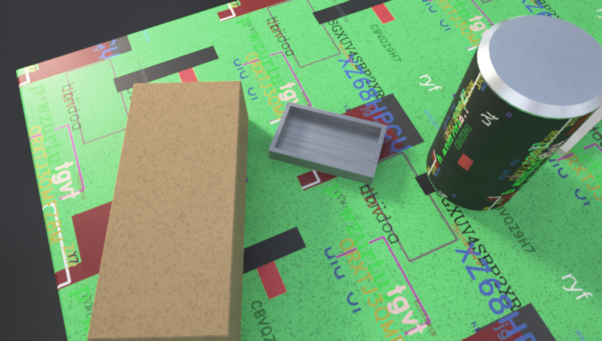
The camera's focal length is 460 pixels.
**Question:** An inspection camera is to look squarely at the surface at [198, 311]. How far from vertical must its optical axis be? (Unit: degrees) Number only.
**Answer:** 0

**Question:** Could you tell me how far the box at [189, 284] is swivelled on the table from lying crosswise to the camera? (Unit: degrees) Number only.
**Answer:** 89

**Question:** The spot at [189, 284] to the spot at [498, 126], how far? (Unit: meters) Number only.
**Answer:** 0.185

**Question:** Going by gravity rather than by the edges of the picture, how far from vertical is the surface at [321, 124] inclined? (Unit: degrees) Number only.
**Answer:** 89

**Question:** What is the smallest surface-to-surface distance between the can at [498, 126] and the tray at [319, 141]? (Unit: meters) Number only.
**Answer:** 0.034

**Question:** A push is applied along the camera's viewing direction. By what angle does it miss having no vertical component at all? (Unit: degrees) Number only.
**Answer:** 62

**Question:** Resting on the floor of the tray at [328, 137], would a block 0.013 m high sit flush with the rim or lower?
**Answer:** no

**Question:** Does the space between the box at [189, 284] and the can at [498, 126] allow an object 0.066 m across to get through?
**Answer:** yes

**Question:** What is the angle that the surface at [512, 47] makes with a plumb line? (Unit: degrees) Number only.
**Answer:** 90

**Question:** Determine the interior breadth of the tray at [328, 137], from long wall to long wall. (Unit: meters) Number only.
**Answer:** 0.038

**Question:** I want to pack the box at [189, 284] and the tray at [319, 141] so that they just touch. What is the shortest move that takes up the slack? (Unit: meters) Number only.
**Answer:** 0.017

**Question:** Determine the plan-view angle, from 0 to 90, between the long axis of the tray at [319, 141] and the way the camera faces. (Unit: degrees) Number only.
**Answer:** 72

